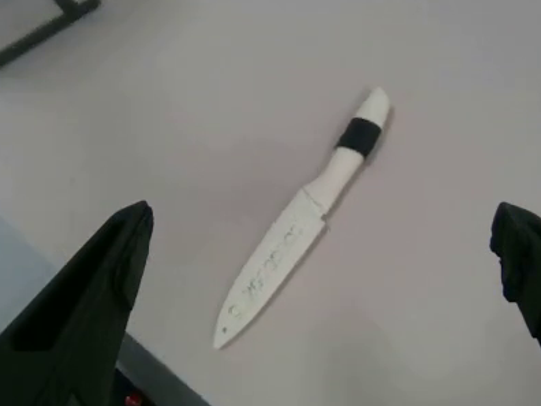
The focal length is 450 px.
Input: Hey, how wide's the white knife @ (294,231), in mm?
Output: 25 millimeters.
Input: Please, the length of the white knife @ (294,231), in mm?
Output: 189 millimeters.
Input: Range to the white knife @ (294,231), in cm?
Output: 27.6 centimeters.
